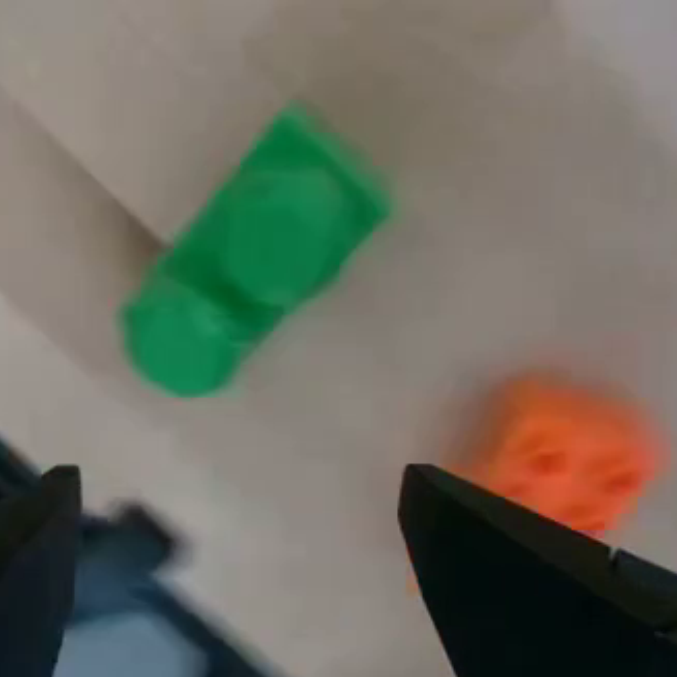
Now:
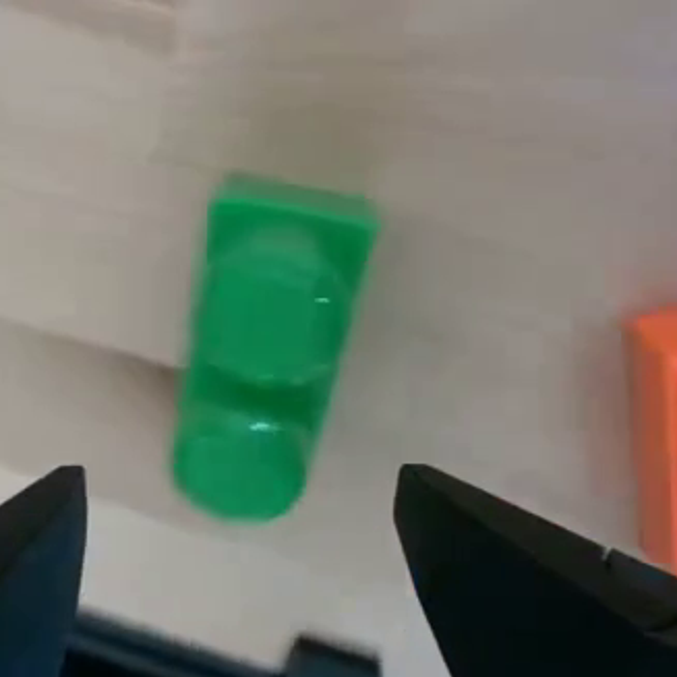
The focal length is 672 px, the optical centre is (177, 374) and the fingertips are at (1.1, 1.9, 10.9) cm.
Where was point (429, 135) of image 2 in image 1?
[460, 160]
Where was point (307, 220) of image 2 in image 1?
[342, 177]
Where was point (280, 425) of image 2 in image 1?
[240, 328]
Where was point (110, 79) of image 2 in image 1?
out of view
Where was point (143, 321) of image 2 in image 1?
[154, 187]
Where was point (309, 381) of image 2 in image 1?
[280, 306]
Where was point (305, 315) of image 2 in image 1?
[309, 257]
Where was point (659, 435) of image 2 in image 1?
[484, 469]
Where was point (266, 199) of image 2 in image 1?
[321, 139]
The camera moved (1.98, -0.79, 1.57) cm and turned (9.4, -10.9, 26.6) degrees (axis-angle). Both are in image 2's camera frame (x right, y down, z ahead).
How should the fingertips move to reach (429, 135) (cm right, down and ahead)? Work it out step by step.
In image 1: (460, 160)
Lens distortion: small
Corrected for the turn = (460, 160) rotated by (-9.4, 10.9, -26.6) degrees = (489, 125)
Shift in x = 489 - 429 = 60 px
Pixels from centre = 489 - 177 = 312 px
Depth = (focal length × move right - pixels from centre × move ahead) / shift = (672 × 1.98 - 312 × 1.57) / 60 = (1330.56 - 489.84) / 60 = 840.72 / 60 = 14.0 cm
Right of the camera = (x - centre x) × depth / focal length = (429 - 177) × 14.0 / 672 = 5.2 cm
Down from the camera = (y - centre y) × depth / focal length = (135 - 374) × 14.0 / 672 = -5.0 cm
Offset = (right, down, depth) - fingertips = (5.2, -5.0, 14.0) - (1.1, 1.9, 10.9) = (4.1, -6.9, 3.1) cm
Would closing now pinch that exact spot? no
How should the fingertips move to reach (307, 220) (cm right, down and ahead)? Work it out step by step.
In image 1: (342, 177)
Lens distortion: small
Corrected for the turn = (342, 177) rotated by (-9.4, 10.9, -26.6) degrees = (386, 200)
Shift in x = 386 - 307 = 79 px
Pixels from centre = 386 - 177 = 209 px
Depth = (focal length × move right - pixels from centre × move ahead) / shift = (672 × 1.98 - 209 × 1.57) / 79 = (1330.56 - 328.13) / 79 = 1002.43 / 79 = 12.7 cm
Right of the camera = (x - centre x) × depth / focal length = (307 - 177) × 12.7 / 672 = 2.5 cm
Down from the camera = (y - centre y) × depth / focal length = (220 - 374) × 12.7 / 672 = -2.9 cm
Offset = (right, down, depth) - fingertips = (2.5, -2.9, 12.7) - (1.1, 1.9, 10.9) = (1.4, -4.8, 1.8) cm
Would closing now pinch that exact spot? no
